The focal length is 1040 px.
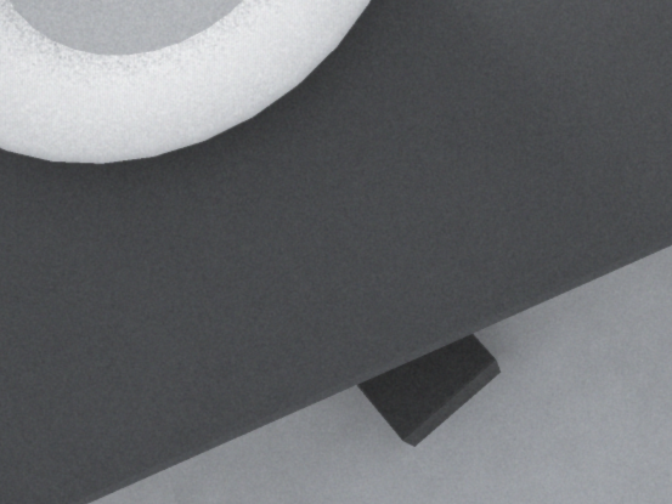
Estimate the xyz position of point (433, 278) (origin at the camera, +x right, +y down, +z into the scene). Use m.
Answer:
(0.028, 0.008, 0.295)

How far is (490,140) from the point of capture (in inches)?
11.89

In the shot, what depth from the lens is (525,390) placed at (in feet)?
1.38

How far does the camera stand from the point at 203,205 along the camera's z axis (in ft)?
1.03

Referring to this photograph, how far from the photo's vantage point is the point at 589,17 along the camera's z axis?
12.01 inches

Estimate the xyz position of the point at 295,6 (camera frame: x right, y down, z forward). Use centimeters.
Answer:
(-1.2, -7.4, 31.3)

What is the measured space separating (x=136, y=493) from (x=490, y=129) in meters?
0.20

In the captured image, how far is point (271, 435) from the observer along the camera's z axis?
0.44m

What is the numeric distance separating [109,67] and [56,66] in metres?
0.02

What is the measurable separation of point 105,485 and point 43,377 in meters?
0.04

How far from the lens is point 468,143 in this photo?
0.30 m

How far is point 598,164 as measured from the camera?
29.4 centimetres

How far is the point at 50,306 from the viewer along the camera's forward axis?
0.32m

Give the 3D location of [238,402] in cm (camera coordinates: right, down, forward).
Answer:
(-2.8, 4.3, 29.8)

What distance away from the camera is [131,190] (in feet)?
1.05

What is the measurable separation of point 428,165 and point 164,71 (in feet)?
0.28

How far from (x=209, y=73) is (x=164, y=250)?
0.06m
